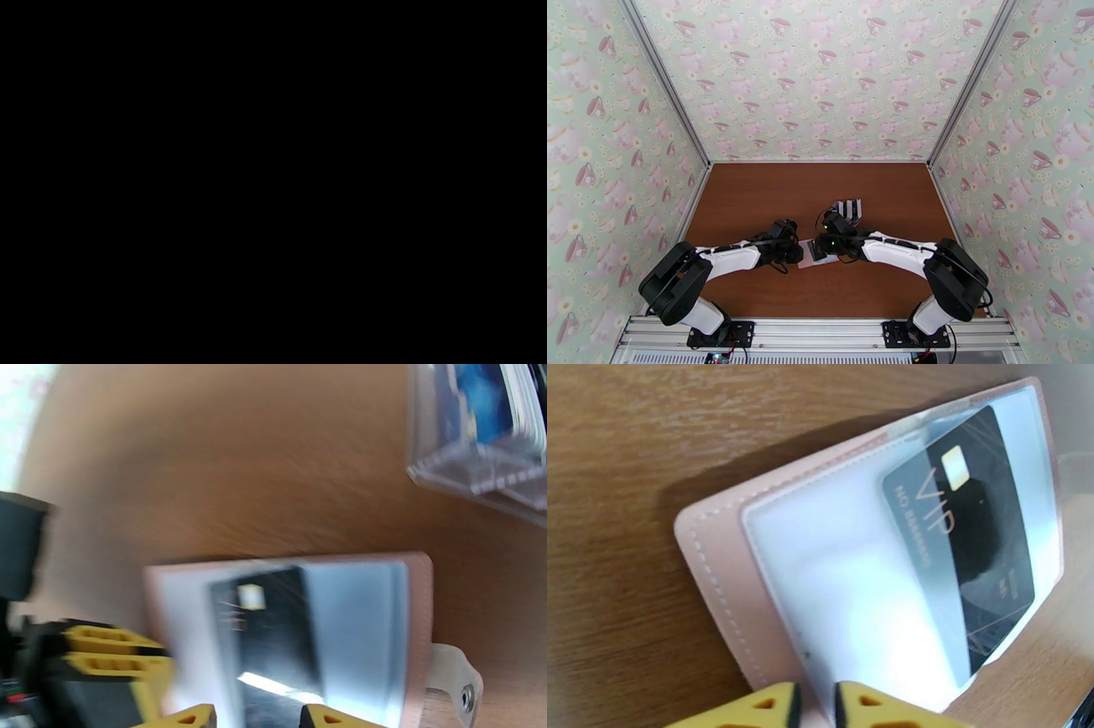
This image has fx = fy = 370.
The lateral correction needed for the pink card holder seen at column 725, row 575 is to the left.
